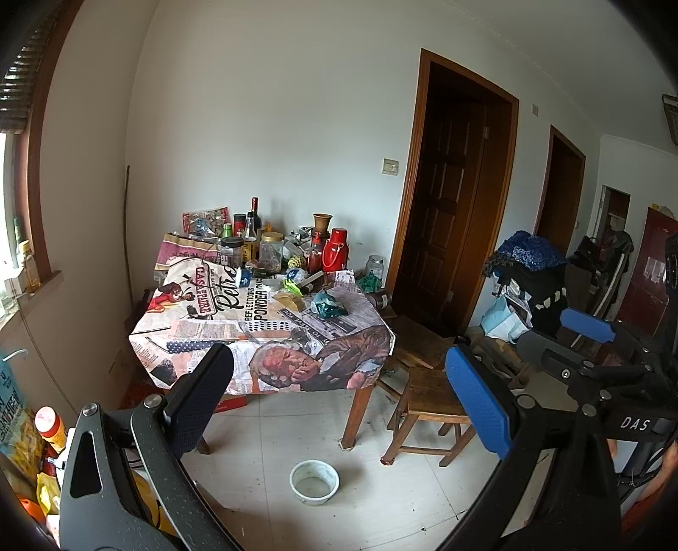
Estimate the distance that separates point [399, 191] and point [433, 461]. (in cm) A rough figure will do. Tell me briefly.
Best guess: 144 cm.
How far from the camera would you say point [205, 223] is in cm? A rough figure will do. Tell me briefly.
114 cm or so.
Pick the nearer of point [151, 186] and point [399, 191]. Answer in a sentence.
Point [151, 186] sits closer.
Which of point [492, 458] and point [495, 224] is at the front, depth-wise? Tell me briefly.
Point [492, 458], it seems.
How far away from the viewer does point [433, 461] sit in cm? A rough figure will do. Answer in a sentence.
It's 98 cm away.
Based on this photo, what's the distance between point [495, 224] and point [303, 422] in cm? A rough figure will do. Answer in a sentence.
It's about 178 cm.
